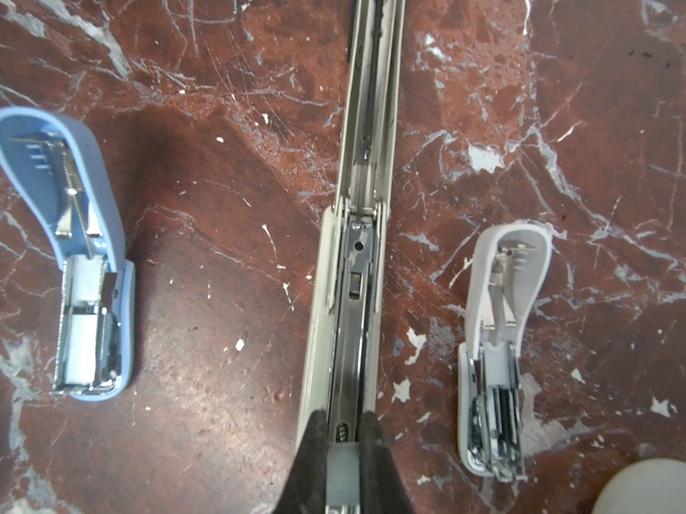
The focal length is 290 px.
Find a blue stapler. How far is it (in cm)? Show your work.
Location: (45, 147)
Edges: (39, 109), (109, 398)
Apparent size = sqrt((109 - 39)**2 + (398 - 109)**2) = 297 px
True size ~ 11.0 cm
Distance = focal length * true size / apparent size = 290 * 11.0 / 297 = 10.7 cm
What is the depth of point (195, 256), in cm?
14.3
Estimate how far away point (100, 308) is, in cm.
12.3
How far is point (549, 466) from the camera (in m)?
0.148
